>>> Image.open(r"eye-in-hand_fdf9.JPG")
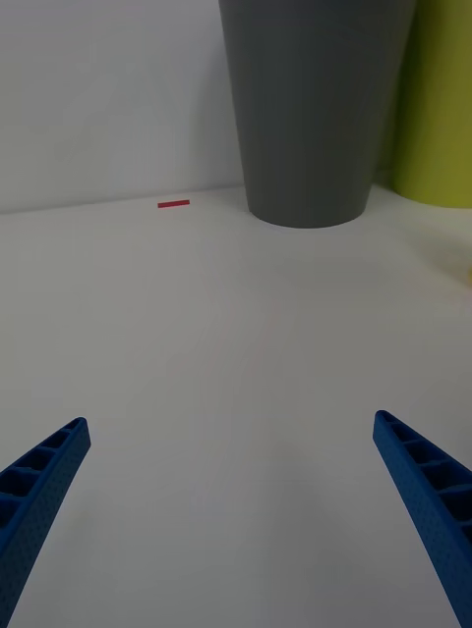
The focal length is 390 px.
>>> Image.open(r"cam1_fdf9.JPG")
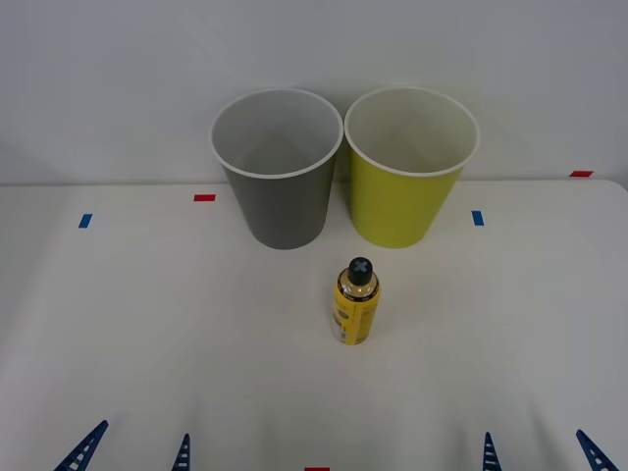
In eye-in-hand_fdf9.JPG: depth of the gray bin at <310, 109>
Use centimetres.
Approximately 37 cm.

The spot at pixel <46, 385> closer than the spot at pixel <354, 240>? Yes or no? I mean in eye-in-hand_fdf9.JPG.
Yes.

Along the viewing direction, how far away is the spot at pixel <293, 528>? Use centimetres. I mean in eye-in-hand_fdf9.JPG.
Approximately 19 cm.

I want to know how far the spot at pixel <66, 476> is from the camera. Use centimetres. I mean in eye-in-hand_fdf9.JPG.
Approximately 12 cm.

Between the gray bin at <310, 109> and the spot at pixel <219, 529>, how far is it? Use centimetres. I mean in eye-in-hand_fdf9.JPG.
Approximately 36 cm.

